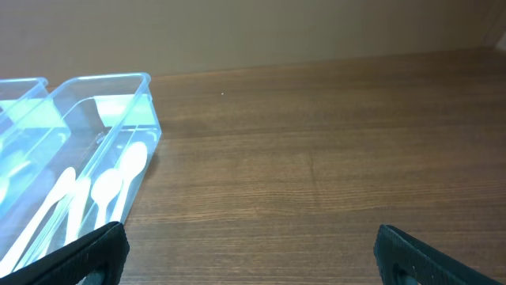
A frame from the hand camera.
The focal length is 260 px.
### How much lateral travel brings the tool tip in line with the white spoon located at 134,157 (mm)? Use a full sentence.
In the left-right direction, the white spoon located at 134,157 is displaced from the claw by 164 mm left.

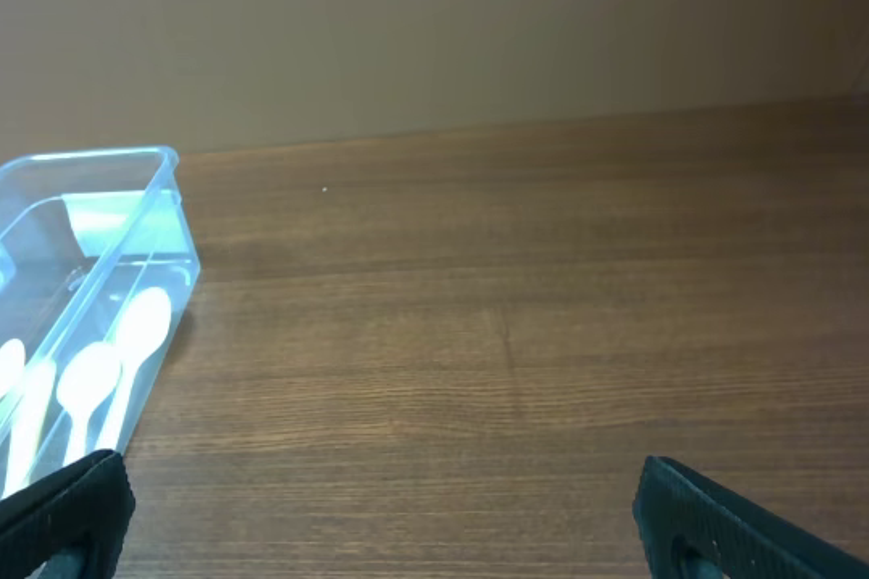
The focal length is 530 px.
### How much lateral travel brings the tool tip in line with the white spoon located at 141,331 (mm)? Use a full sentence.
In the left-right direction, the white spoon located at 141,331 is displaced from the claw by 165 mm left.

